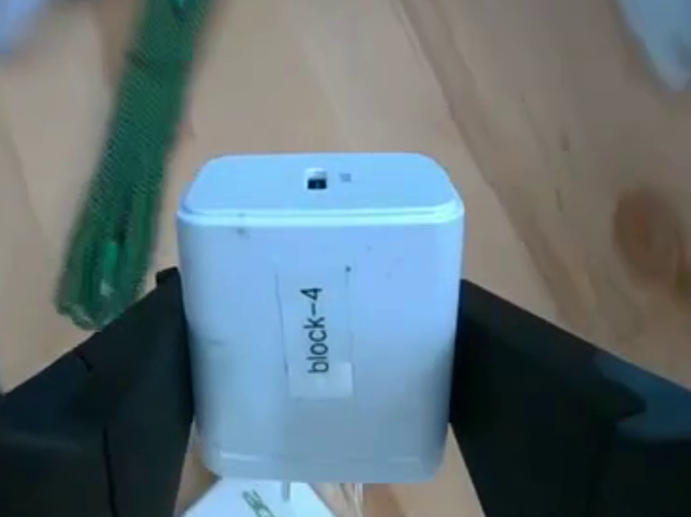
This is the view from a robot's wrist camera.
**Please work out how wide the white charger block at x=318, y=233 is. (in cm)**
3.7 cm

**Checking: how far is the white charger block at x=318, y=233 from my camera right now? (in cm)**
8.0 cm

